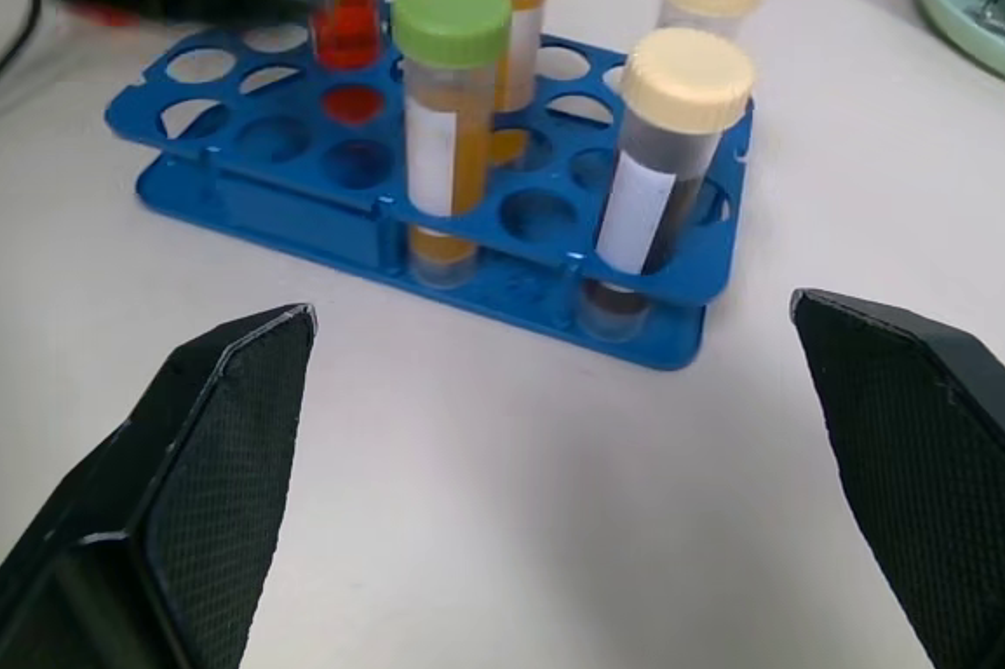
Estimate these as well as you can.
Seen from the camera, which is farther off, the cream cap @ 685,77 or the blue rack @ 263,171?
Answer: The blue rack is the more distant one.
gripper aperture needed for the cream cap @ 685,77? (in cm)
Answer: roughly 3.4cm
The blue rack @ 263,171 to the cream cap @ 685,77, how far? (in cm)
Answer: I'd say 15.0cm.
